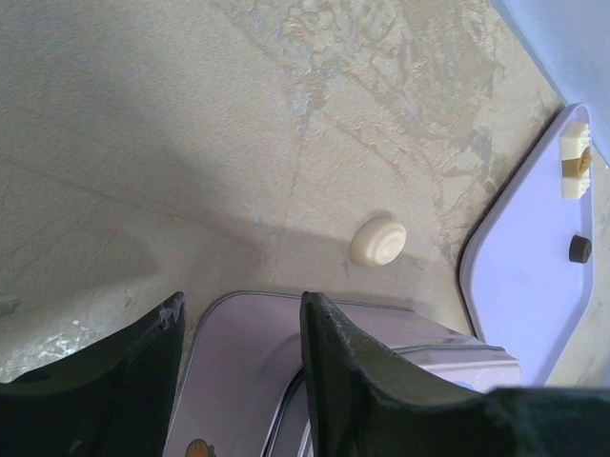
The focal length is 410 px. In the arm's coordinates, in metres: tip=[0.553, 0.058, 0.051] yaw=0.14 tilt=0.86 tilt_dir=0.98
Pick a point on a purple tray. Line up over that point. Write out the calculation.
Purple tray: at (527, 289)
Spot straight below the gripper: (204, 275)
Gap right in the picture ≈ 0.360 m
Gap up in the picture ≈ -0.091 m
Picture right, in the arm's axes = (cos(yaw), sin(yaw)) = (cos(0.14), sin(0.14)) = (0.990, 0.140)
Picture up, in the arm's axes = (-sin(yaw), cos(yaw)) = (-0.140, 0.990)
Move = gap right * picture right + gap up * picture up = 0.360 * (0.990, 0.140) + (-0.091) * (-0.140, 0.990) = (0.369, -0.040) m
Target = tip + move = (0.553, 0.058) + (0.369, -0.040) = (0.922, 0.018) m
Length of the move = sqrt(0.369^2 + (-0.040)^2) = 0.371 m
Lined up to begin with (within 0.02 m)? 0.371 >= 0.02, so no
